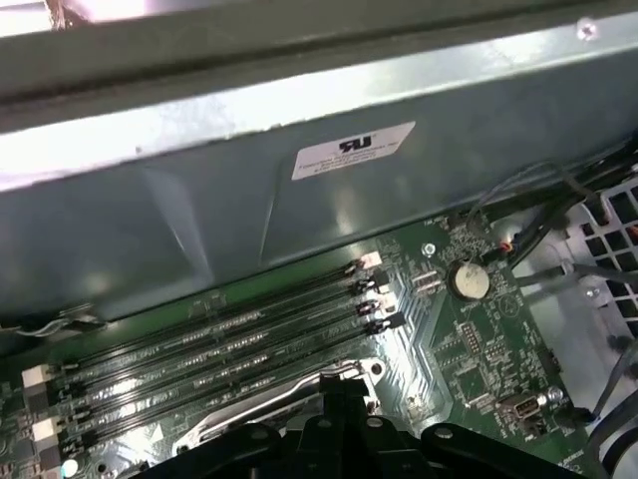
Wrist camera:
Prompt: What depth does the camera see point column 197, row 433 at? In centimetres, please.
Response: about 17.3 centimetres

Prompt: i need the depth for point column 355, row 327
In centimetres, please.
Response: about 19.8 centimetres

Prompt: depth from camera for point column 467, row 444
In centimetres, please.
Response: about 10.4 centimetres

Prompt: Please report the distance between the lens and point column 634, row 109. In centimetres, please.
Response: about 16.3 centimetres

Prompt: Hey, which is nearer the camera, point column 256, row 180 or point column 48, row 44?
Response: point column 48, row 44

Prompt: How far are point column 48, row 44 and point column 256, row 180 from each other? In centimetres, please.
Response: about 5.3 centimetres

